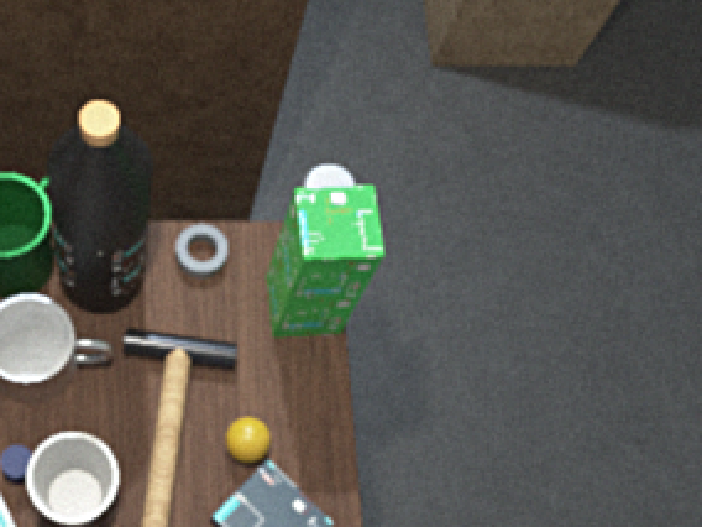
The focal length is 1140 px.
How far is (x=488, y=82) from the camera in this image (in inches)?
94.38

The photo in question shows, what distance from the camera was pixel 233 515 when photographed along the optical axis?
104.1 centimetres

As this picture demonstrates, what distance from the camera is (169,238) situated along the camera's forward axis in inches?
46.03

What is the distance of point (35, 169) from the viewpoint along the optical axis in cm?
176.9

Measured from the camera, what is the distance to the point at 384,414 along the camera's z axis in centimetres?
207.5

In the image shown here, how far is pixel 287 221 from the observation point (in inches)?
40.82

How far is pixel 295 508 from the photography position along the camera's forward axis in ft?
3.464

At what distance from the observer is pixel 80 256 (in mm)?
995
